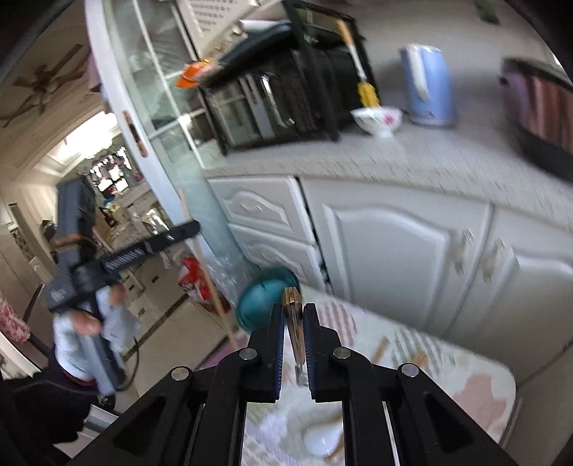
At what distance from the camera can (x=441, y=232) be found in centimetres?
35.9

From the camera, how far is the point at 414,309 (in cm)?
55.7

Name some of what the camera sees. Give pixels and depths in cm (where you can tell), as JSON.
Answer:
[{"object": "brown-handled metal utensil", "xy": [294, 323], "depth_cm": 12.2}, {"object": "blue kettle", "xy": [428, 82]}, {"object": "patchwork-covered table", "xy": [476, 391]}, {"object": "teal-rimmed white utensil holder", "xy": [267, 301]}, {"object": "white spoon", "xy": [319, 439], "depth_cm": 25.1}, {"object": "chopstick", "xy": [211, 283]}]

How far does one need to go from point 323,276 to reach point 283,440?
1.845 ft

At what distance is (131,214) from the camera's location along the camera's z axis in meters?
1.47

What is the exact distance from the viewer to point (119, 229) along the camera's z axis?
6.320 feet

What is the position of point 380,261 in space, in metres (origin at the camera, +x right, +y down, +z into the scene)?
(0.234, 0.017, 0.534)

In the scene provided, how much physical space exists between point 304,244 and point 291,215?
0.332ft

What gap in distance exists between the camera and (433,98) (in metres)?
0.37

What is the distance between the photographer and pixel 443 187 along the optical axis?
0.28m

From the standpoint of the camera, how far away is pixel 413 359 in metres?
0.31

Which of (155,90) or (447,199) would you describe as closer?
(447,199)

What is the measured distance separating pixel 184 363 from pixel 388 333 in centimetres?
112.5

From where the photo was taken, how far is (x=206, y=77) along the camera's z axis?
1.735ft

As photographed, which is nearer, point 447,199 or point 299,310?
point 299,310

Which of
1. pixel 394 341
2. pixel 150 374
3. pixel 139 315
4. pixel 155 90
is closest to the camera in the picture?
pixel 394 341

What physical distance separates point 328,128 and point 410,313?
1.863ft

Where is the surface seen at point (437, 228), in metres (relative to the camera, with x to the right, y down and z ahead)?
(0.294, -0.052, 0.362)
